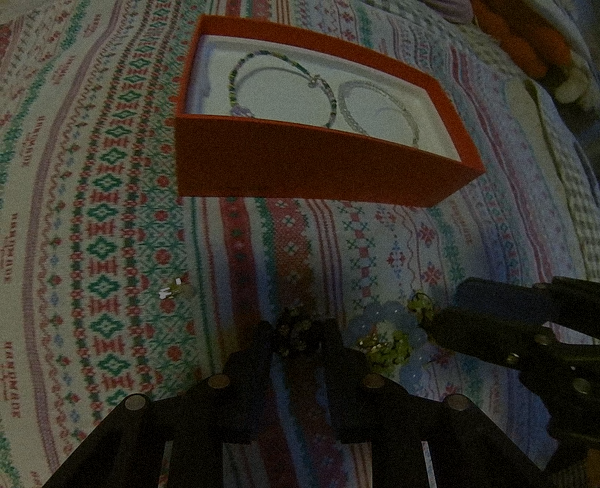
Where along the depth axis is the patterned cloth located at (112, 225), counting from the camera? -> 10.3 cm.
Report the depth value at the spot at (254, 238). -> 12.8 cm.
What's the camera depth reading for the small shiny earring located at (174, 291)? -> 10.8 cm.
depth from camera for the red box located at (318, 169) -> 11.9 cm.
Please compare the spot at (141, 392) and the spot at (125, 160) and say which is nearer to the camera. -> The spot at (141, 392).
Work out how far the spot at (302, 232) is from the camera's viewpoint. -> 13.9 cm.
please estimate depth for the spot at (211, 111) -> 10.4 cm.
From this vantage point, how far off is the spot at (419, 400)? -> 6.3 cm.
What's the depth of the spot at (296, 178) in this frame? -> 12.3 cm.
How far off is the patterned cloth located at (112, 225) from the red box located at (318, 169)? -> 10.4 cm.
